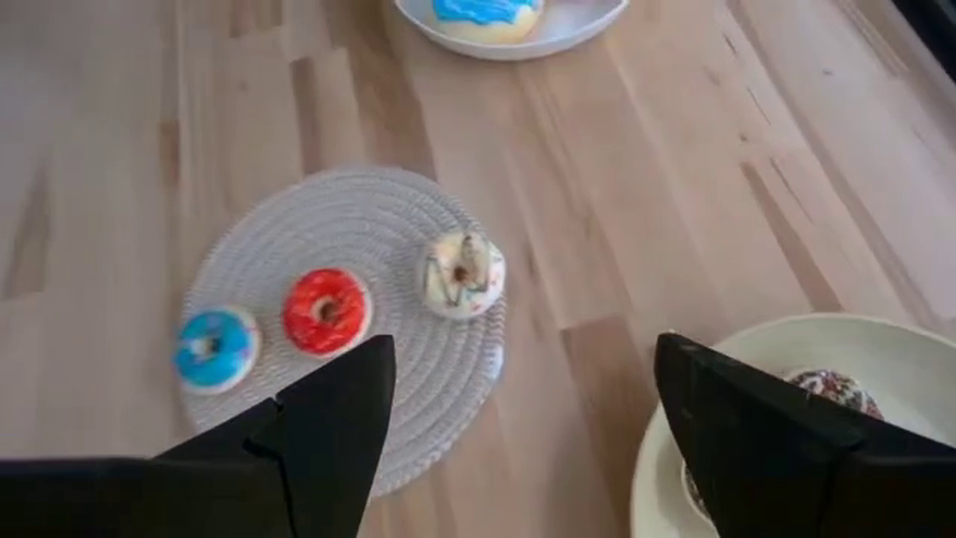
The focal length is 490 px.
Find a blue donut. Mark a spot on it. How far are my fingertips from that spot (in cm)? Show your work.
Where the fingertips would meet: pixel (533, 354), depth ≈ 10.9 cm
Blue donut: pixel (217, 351), depth ≈ 26.0 cm
Ahead = object depth − fingertip depth = 26.0 − 10.9 = 15.1 cm
Right of the fingertips ≈ -15.6 cm
Down from the fingertips ≈ 2.5 cm
Total distance = √(ahead² + right² + down²) = √(15.1² + (-15.6)² + 2.5²) = 21.9 cm
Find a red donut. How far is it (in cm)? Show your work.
Location: (326, 313)
Opposite edges: (295, 344), (358, 281)
Apparent span = √((358 − 295)² + (344 − 281)²) = 89 px
Actual span ≈ 4.6 cm
Distance = focal length × actual span ÷ apparent span = 490 × 4.6 ÷ 89 = 25.3 cm
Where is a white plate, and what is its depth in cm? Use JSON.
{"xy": [894, 357], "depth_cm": 22.0}
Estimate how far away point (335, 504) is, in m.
0.074
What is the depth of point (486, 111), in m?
0.321
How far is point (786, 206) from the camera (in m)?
0.265
